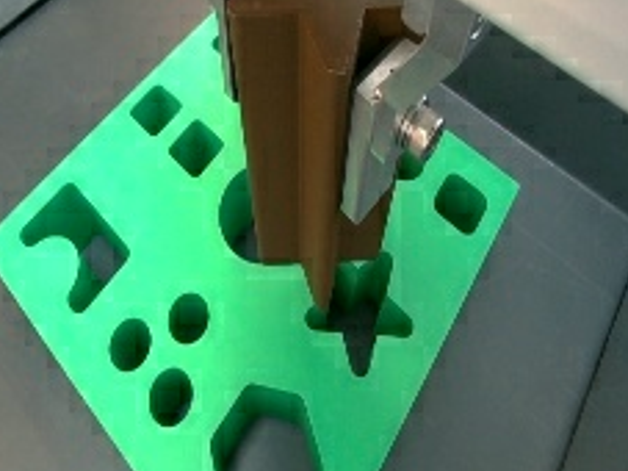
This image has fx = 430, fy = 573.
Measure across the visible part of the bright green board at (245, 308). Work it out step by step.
Physical span ≈ 23.8 cm
Edge pixels: (28, 198), (416, 395)
Span in the image = √((416 − 28)² + (395 − 198)²) = 435 px
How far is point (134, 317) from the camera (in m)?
0.23
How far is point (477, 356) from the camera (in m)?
0.27
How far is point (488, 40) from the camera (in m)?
0.32
